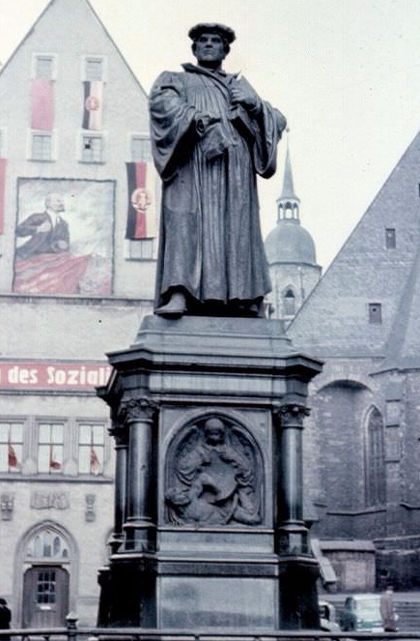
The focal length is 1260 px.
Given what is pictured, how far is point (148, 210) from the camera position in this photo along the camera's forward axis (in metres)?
42.0

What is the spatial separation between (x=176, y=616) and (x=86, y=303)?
32.8m

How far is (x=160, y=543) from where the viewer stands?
9139 mm

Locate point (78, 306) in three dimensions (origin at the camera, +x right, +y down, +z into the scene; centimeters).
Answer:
(-433, -45, 4141)

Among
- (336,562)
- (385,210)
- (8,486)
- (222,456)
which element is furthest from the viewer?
(385,210)

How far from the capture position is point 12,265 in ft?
137

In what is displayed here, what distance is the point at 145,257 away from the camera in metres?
41.8

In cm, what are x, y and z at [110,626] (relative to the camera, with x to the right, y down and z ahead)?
(-72, 223, 905)

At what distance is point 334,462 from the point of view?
62.8m

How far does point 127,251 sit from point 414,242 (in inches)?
1060

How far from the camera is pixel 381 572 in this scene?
2325 inches

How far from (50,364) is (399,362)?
25.5 m

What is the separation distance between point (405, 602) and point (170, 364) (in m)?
32.2

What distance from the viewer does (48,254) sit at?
4172 cm

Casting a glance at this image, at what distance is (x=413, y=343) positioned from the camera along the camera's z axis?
201 ft

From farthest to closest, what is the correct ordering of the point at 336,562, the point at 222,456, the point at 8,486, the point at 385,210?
the point at 385,210 > the point at 336,562 > the point at 8,486 > the point at 222,456

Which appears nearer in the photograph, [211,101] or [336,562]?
[211,101]

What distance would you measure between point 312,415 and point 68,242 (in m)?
23.8

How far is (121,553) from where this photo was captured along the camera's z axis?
915 cm

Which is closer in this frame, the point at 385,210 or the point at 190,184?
the point at 190,184

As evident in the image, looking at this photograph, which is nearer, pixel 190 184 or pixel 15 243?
pixel 190 184

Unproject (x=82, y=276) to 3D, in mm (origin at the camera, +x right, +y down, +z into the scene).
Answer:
(-4223, -1438, 41644)

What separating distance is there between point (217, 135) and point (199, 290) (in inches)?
51.5
